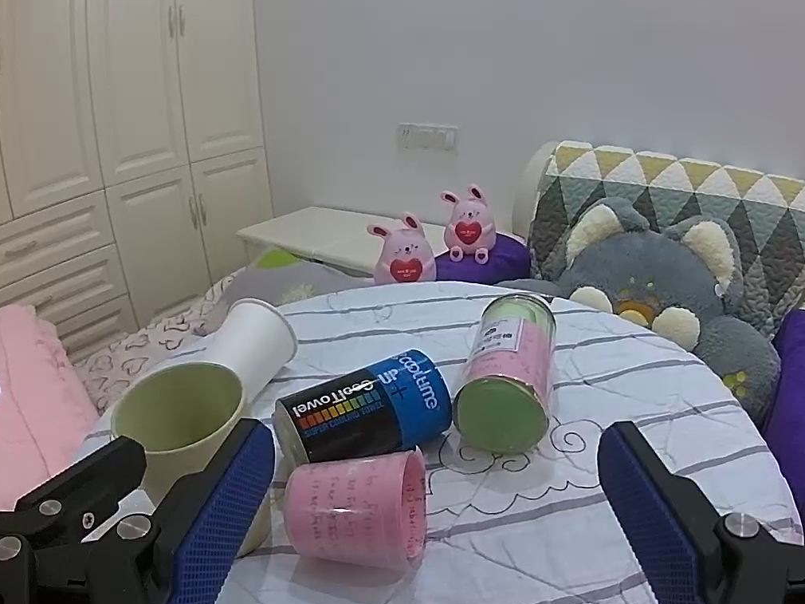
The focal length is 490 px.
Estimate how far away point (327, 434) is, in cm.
28.4
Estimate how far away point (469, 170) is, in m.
1.462
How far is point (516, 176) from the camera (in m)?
1.373
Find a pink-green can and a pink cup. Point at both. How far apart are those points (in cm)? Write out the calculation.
Pink-green can: pixel (505, 384), depth ≈ 30.6 cm
Pink cup: pixel (359, 510), depth ≈ 22.7 cm
Gap in the image plane ≈ 9.7 cm
Depth gap = 30.6 − 22.7 = 7.9 cm
Distance = √(gap in the image plane² + depth gap²) = √(9.7² + 7.9²) = 12.5 cm
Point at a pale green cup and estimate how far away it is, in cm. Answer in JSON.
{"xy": [178, 412], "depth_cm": 25.9}
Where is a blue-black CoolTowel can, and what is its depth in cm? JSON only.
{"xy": [390, 405], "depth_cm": 30.6}
